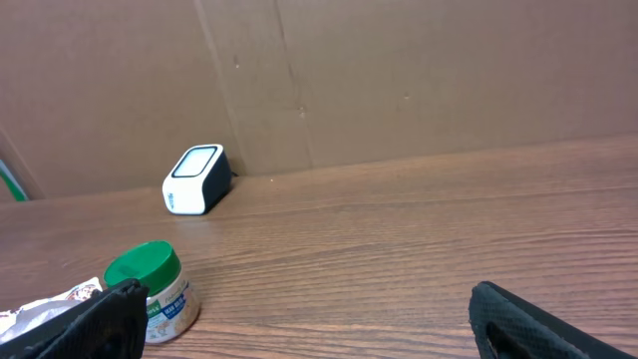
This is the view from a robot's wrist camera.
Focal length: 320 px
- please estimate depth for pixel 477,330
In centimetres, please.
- 9.1 centimetres.
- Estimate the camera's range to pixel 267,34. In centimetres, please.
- 56.4 centimetres.
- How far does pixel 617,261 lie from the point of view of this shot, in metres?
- 0.307 metres.
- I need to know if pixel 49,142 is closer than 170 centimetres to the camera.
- Yes.
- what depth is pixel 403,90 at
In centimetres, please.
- 56.4 centimetres.
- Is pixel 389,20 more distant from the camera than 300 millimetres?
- Yes.
